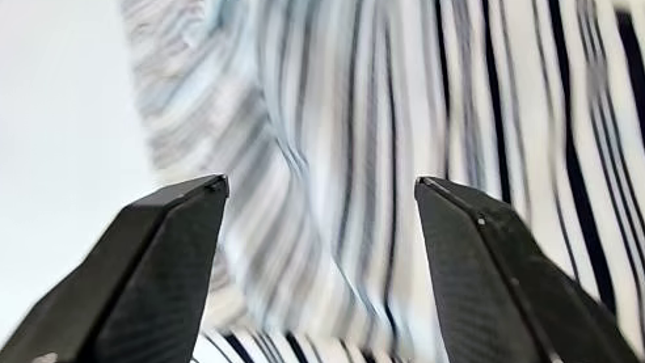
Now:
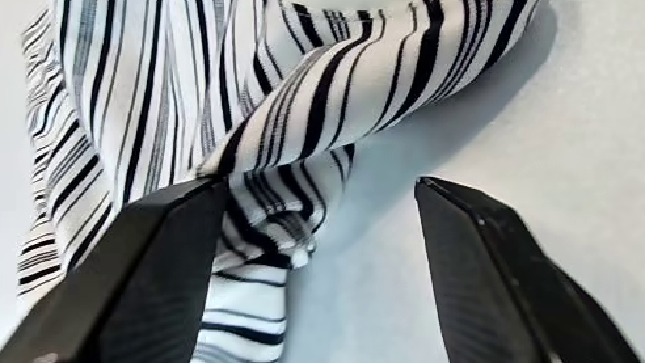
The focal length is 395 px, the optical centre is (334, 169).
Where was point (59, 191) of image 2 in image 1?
hidden
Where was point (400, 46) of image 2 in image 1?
out of view
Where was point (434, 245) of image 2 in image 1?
on the gripper
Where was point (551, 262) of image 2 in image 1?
on the gripper
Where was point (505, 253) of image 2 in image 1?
on the gripper
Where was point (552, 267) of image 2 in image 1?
on the gripper
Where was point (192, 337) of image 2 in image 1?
on the gripper
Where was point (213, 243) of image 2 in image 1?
on the gripper
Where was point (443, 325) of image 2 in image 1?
on the gripper
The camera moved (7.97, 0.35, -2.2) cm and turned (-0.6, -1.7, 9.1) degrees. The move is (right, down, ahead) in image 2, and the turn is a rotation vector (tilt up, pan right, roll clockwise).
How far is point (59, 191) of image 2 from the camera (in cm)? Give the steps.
In image 1: hidden, so can't triangulate
Estimated depth ~ 19.6 cm
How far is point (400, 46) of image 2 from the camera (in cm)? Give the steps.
In image 1: out of view, so can't triangulate
Estimated depth ~ 9.9 cm
